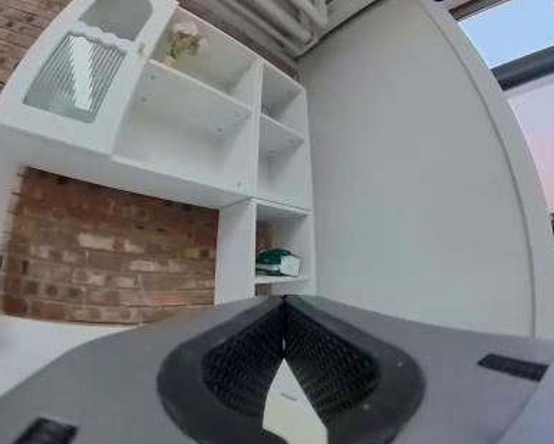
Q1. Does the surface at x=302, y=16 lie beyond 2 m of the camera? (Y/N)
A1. N

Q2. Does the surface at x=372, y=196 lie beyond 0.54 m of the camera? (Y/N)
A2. Y

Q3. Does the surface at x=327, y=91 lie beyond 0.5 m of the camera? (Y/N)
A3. Y

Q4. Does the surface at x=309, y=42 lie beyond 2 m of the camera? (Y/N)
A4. N

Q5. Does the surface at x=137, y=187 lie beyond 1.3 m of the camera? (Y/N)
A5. N

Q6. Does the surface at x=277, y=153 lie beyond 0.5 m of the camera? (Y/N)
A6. Y

